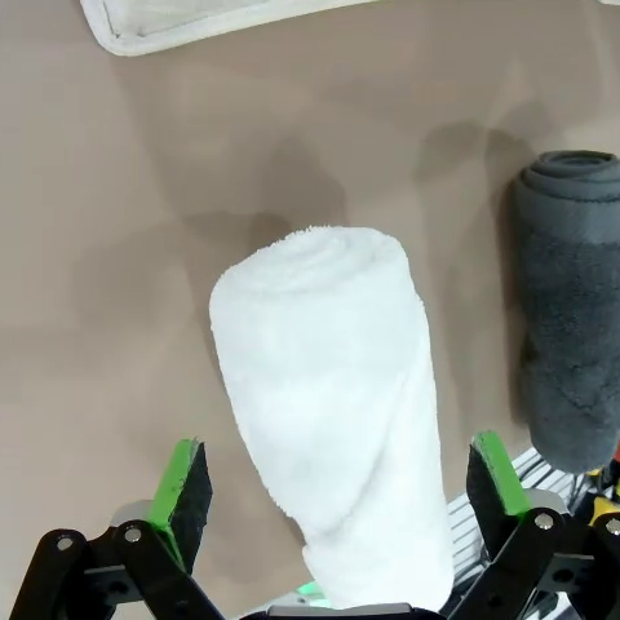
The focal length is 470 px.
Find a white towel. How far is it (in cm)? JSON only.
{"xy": [322, 367], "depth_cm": 16.6}
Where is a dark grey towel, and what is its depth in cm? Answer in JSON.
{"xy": [583, 323], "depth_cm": 22.6}
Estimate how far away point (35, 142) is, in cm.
15.7
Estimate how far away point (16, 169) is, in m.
0.157
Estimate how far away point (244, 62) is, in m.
0.182
